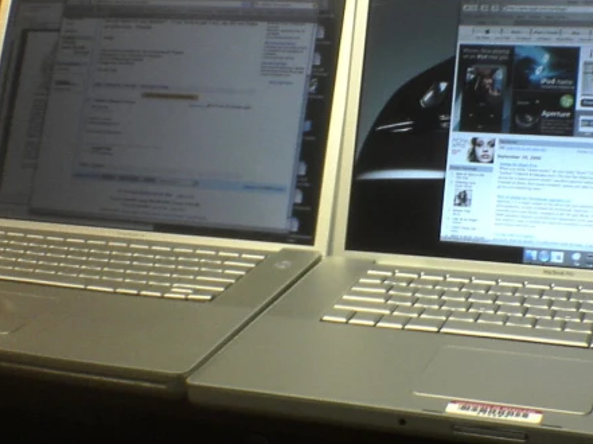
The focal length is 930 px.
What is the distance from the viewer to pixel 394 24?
786mm

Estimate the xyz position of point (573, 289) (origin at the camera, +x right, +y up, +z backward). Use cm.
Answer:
(21, -5, -68)

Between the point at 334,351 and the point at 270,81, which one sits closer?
the point at 334,351

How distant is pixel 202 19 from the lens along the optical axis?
0.85 m

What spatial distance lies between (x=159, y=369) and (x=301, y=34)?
346 mm

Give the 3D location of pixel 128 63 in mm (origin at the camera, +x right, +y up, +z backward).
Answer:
(-154, 146, -874)

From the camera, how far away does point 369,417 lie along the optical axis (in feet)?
1.78

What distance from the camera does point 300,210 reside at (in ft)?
2.63

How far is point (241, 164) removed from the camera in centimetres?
82

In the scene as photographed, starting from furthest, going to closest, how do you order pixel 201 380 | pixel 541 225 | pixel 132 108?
pixel 132 108 > pixel 541 225 > pixel 201 380

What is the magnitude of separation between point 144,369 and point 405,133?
0.30 m

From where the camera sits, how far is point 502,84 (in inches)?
29.3

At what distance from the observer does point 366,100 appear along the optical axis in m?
0.79

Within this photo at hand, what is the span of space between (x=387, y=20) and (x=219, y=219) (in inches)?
8.9

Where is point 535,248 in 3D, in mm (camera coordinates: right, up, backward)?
(187, -21, -721)

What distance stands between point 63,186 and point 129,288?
0.61 feet

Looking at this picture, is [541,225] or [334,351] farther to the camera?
[541,225]

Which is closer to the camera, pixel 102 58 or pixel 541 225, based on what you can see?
pixel 541 225

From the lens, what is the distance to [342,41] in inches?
31.6

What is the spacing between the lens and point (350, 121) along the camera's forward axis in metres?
0.79

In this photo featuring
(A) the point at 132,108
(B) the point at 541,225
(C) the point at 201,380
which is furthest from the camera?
(A) the point at 132,108

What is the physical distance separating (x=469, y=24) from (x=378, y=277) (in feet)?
0.73

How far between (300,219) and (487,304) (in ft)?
0.65
